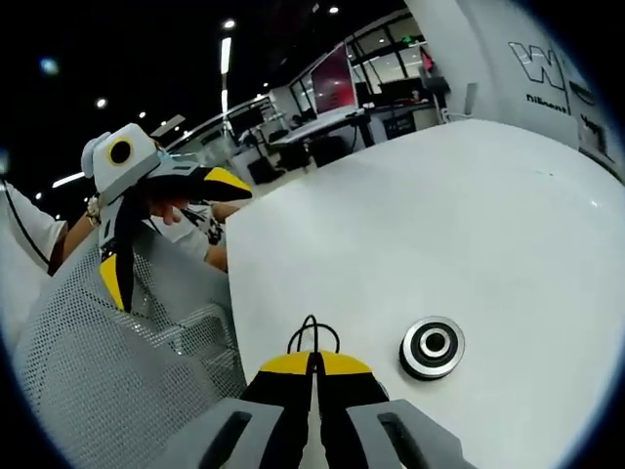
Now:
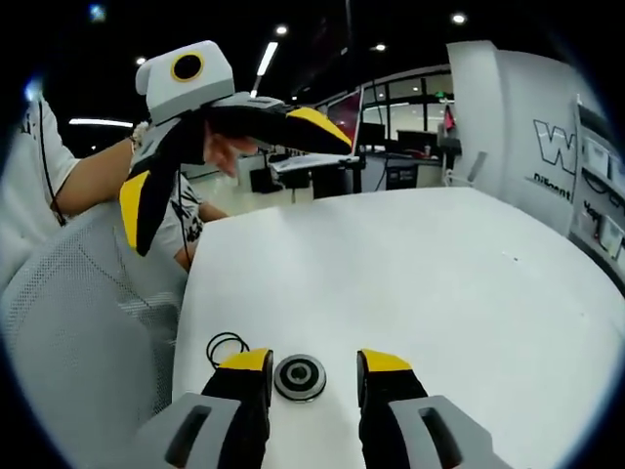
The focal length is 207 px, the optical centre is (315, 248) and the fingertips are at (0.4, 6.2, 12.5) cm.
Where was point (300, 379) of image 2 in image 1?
[436, 350]
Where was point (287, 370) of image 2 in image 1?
[420, 339]
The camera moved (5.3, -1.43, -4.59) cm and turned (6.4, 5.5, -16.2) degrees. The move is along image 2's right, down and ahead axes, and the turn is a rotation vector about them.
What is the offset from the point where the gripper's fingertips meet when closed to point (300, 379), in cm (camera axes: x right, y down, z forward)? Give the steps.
Match in image 1: (436, 350)
Lens distortion: too large to triangulate
Depth by eye ≈ 13.9 cm
Right of the camera ≈ -1.2 cm
Down from the camera ≈ 10.3 cm
Offset = (right, down, depth) - fingertips = (-1.2, 10.3, 13.9) - (0.4, 6.2, 12.5) = (-1.6, 4.1, 1.4) cm
Between the fingers? no
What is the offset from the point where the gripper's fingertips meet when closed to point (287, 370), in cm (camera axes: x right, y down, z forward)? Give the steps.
Match in image 1: (420, 339)
Lens distortion: too large to triangulate
Depth by eye ≈ 14.5 cm
Right of the camera ≈ -2.2 cm
Down from the camera ≈ 9.9 cm
Offset = (right, down, depth) - fingertips = (-2.2, 9.9, 14.5) - (0.4, 6.2, 12.5) = (-2.6, 3.7, 2.0) cm
Between the fingers? no
